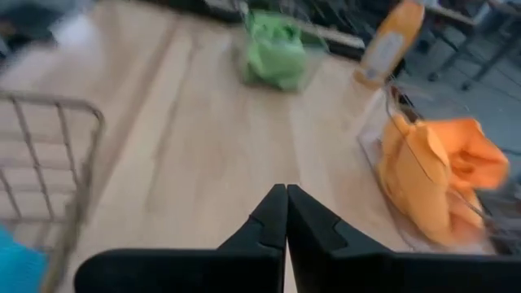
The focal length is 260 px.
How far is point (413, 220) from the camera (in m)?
0.355
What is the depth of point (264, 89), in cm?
49.9
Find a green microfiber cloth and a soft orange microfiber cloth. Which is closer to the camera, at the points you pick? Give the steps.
Green microfiber cloth: at (275, 53), depth ~ 46.1 cm
Soft orange microfiber cloth: at (442, 159), depth ~ 31.5 cm
Depths: 31.5 < 46.1
Answer: soft orange microfiber cloth
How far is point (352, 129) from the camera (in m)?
0.494
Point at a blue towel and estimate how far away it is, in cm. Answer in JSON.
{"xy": [22, 261], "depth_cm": 15.2}
